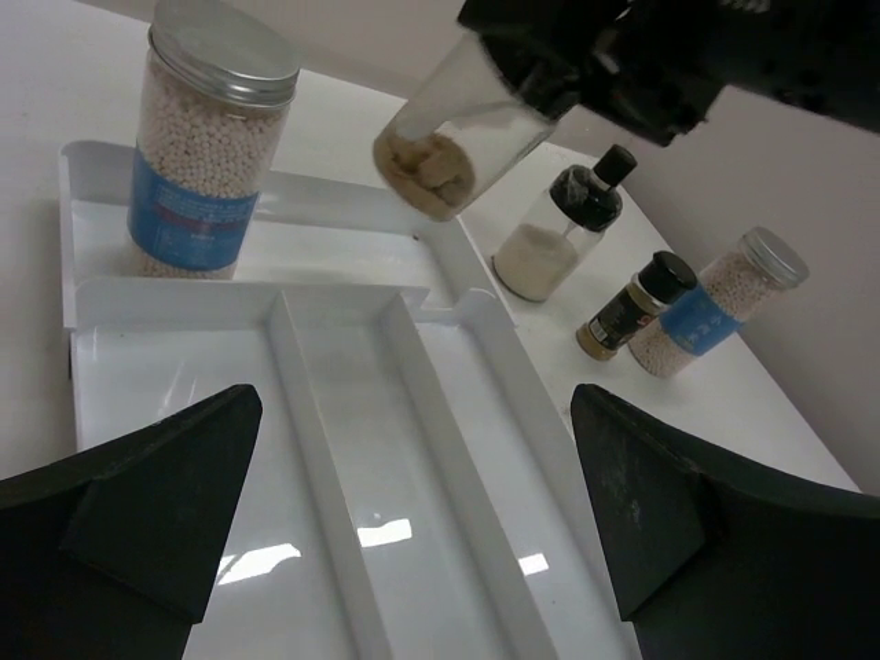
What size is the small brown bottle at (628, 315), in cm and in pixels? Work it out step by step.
True span ≈ 10.9 cm
Opposite edges: (589, 354), (683, 261)
Span in pixels = √((683 − 589)² + (354 − 261)²) = 132 px
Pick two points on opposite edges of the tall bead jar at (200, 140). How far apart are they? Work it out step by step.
True span ≈ 5.8 cm
Opposite edges: (138, 133), (275, 149)
Span in pixels = √((275 − 138)² + (149 − 133)²) = 138 px
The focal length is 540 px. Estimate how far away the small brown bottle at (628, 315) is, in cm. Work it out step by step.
Distance from the camera = focal length × true span / span in pixels = 540 × 10.9 / 132 = 44.6 cm
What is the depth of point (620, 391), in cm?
46.7
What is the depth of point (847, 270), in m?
0.623
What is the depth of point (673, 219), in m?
0.805
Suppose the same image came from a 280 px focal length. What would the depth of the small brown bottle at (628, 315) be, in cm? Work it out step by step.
Distance from the camera = focal length × true span / span in pixels = 280 × 10.9 / 132 = 23.1 cm
